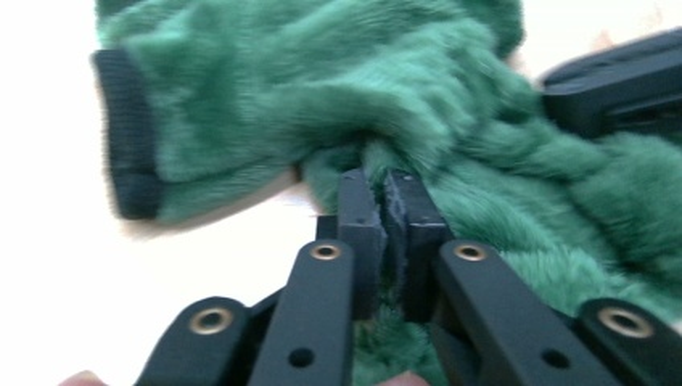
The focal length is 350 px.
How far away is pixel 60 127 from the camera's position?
12.8 cm

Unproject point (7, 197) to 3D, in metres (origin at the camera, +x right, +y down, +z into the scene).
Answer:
(-0.109, 0.001, 0.114)

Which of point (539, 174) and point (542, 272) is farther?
point (539, 174)

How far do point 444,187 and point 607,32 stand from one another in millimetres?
162

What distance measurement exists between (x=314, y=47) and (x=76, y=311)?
10.5 cm

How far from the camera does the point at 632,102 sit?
105 mm

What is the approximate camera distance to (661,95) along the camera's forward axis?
0.335ft

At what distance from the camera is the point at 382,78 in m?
0.108

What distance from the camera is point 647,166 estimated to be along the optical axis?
101 millimetres

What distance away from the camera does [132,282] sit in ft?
0.341

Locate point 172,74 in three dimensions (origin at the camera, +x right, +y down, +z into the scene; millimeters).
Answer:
(-49, -34, 101)

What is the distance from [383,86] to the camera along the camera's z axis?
0.343 feet

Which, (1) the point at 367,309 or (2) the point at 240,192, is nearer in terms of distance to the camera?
(1) the point at 367,309

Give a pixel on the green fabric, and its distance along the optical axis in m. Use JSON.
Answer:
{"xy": [402, 81], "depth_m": 0.108}

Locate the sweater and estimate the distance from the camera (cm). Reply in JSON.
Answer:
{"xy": [629, 184], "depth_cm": 10.2}

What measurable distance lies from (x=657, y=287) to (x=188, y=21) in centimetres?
15.2

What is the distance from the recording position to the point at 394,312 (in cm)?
8.3

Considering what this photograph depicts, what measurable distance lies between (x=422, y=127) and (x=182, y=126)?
0.070 metres
